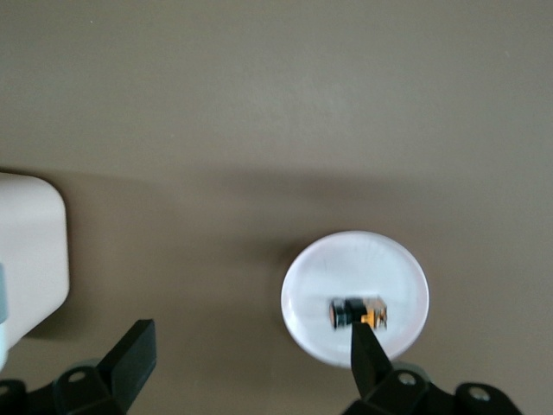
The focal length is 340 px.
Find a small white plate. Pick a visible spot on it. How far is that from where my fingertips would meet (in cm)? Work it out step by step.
Where the fingertips would meet: at (256, 330), depth ≈ 16.4 cm
Small white plate: at (354, 263), depth ≈ 43.3 cm
Ahead = object depth - fingertip depth = 43.3 - 16.4 = 26.9 cm
Right of the fingertips ≈ 10.9 cm
Down from the fingertips ≈ 1.0 cm
Distance = √(ahead² + right² + down²) = √(26.9² + 10.9² + 1.0²) = 29.0 cm
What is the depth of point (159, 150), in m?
0.430
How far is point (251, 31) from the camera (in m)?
0.391
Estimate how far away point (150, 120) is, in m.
0.423
